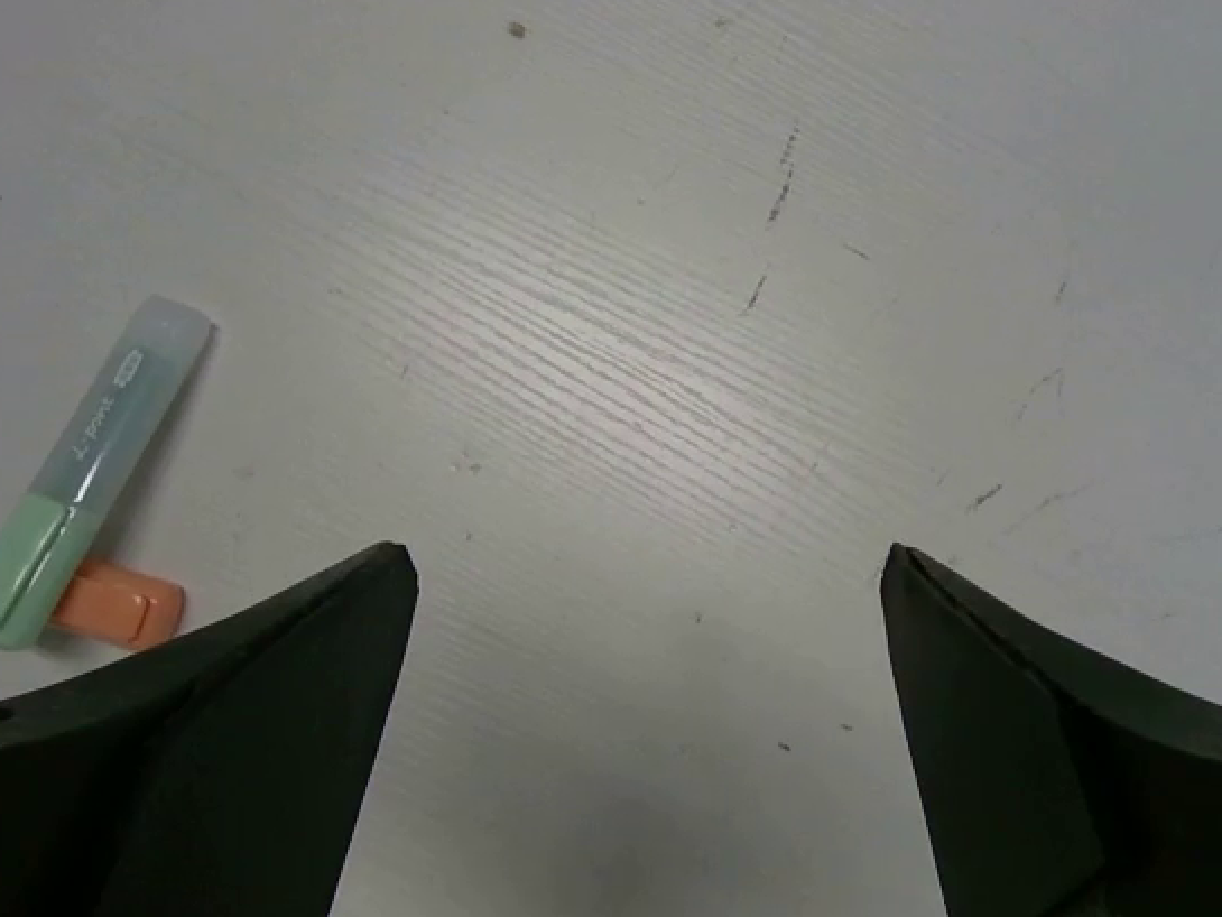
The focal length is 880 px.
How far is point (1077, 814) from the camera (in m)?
0.079
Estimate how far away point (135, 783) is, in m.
0.075
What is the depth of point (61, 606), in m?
0.270
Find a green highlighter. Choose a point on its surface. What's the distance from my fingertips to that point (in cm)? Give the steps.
Where the fingertips would meet: pixel (647, 566), depth ≈ 14.9 cm
Green highlighter: pixel (39, 550), depth ≈ 25.8 cm
Ahead = object depth - fingertip depth = 25.8 - 14.9 = 10.9 cm
Right of the fingertips ≈ -18.6 cm
Down from the fingertips ≈ 0.8 cm
Total distance = √(ahead² + right² + down²) = √(10.9² + (-18.6)² + 0.8²) = 21.6 cm
